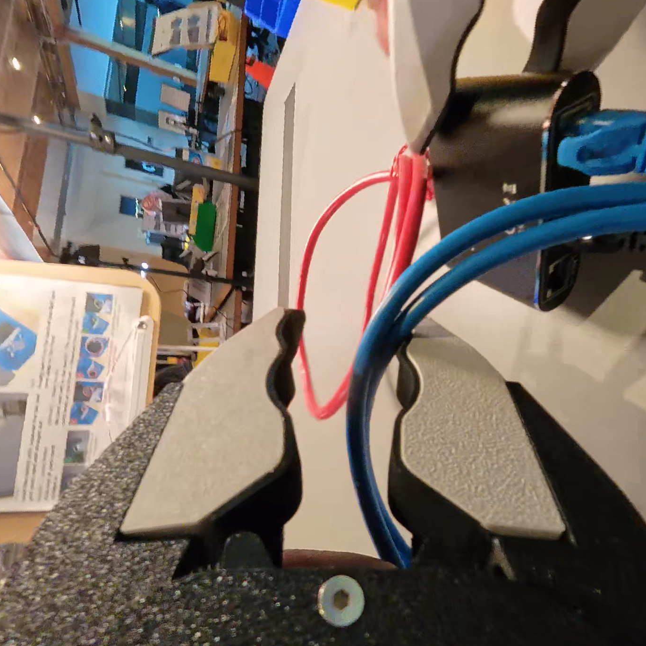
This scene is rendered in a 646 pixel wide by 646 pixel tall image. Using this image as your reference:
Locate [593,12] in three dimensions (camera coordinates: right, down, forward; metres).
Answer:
(0.077, -0.087, 0.107)

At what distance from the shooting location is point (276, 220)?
22.85 inches

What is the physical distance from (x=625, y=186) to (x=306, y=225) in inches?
15.01

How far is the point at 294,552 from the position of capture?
16.8 centimetres

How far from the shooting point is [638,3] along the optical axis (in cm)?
10.7

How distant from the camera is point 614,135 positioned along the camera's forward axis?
91mm

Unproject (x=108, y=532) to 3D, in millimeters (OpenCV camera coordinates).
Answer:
(-34, 34, 62)

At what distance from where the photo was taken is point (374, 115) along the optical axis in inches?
12.62

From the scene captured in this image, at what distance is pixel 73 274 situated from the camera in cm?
52.1

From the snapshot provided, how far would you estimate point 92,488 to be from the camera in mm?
69

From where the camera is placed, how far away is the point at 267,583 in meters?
0.050

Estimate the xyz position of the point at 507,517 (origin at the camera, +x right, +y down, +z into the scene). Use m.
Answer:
(0.031, 0.033, 0.060)

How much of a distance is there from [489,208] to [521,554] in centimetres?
10.8

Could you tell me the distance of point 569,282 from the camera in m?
0.134
